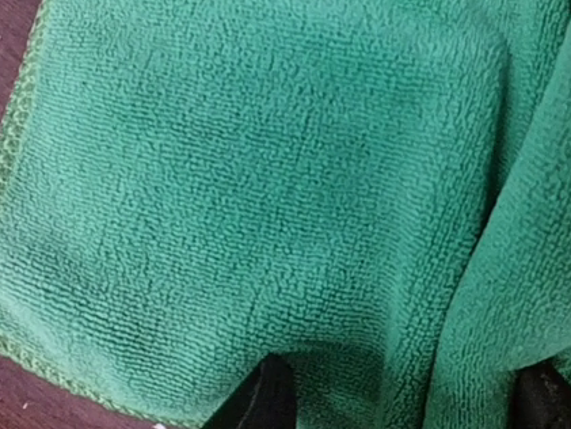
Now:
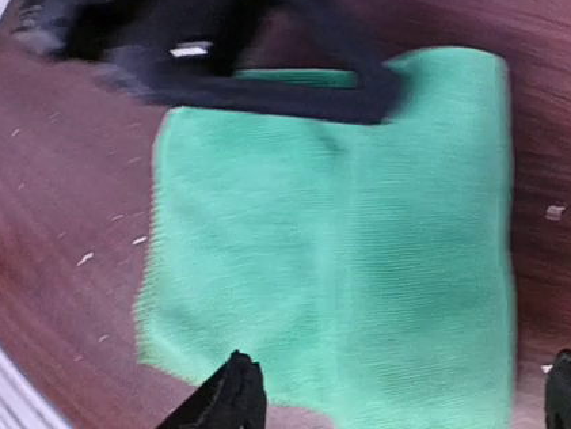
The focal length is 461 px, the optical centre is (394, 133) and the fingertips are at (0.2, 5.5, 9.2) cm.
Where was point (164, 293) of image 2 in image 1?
[25, 201]
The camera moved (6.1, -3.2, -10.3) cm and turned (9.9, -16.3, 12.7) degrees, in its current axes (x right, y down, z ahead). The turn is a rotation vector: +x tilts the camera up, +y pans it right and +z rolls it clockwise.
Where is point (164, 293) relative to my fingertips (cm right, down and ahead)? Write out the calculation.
Match in image 1: (25, 201)
Lens distortion: too large to triangulate
Estimated depth: about 19.8 cm
Right of the camera: about -11.3 cm
Down from the camera: about 7.9 cm
Offset = (right, down, depth) - fingertips = (-11.3, 7.9, 19.8) - (0.2, 5.5, 9.2) = (-11.5, 2.4, 10.6) cm
Would the fingertips close on that exact spot? no
